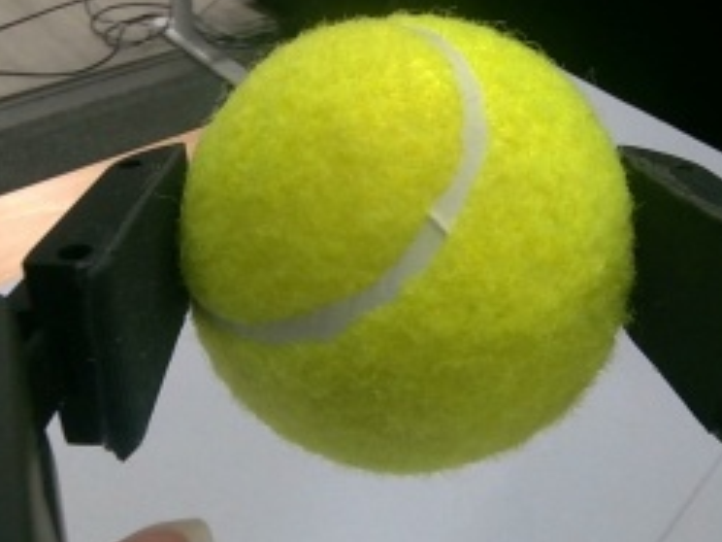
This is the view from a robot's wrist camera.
- Point (679, 4) is how far from the camera?
- ~106.5 cm
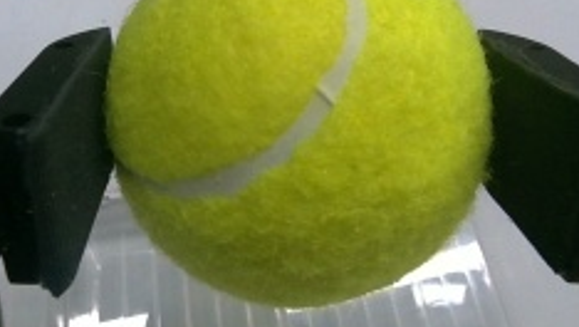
- Point (372, 152) is how far from the camera?
- ~7.9 cm
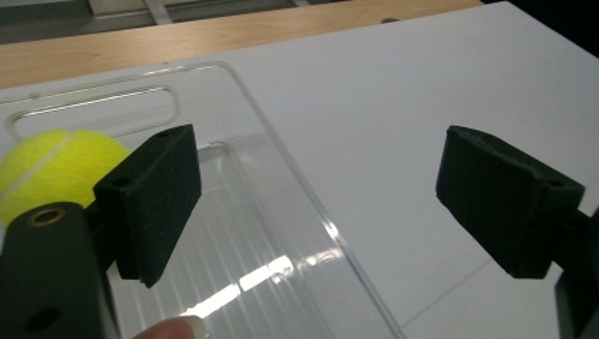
- Point (58, 236) is how far from the camera?
- ~5.9 cm
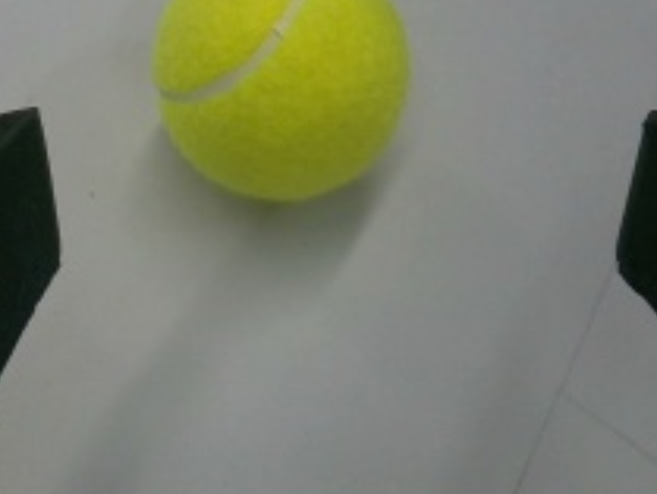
- Point (397, 1) is how far from the camera?
- ~24.5 cm
